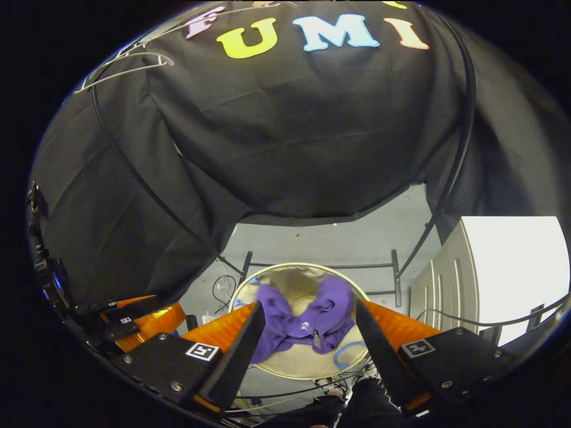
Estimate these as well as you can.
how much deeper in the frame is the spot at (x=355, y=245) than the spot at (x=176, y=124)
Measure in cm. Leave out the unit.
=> 32.0
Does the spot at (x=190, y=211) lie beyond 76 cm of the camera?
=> yep
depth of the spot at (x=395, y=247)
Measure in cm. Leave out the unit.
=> 109.2
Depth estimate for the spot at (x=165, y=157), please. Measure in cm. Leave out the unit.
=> 103.2
